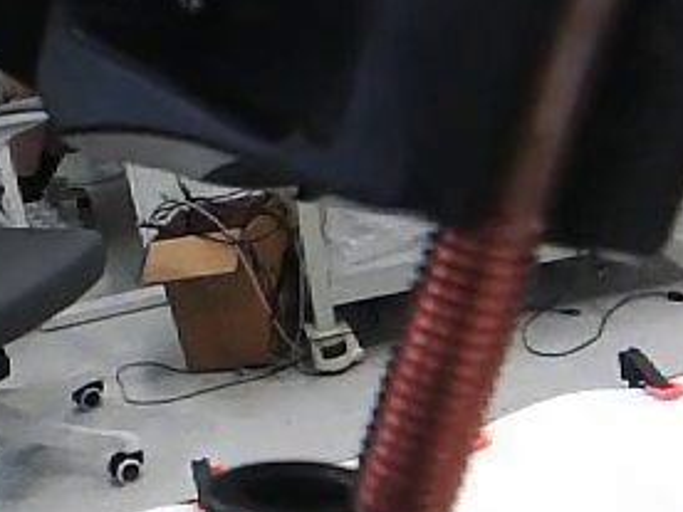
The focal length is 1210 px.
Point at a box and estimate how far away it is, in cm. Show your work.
Position in the image: (226, 273)
Opposite edges: (210, 202), (231, 369)
Size in pixels = √((231 − 210)² + (369 − 202)²) = 168 px
Real size ≈ 36.2 cm
Depth = focal length × real size / size in pixels = 1210 × 36.2 / 168 = 260.7 cm
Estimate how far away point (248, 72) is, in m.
0.125
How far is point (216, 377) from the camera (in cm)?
251.0
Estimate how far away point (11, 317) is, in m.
1.985
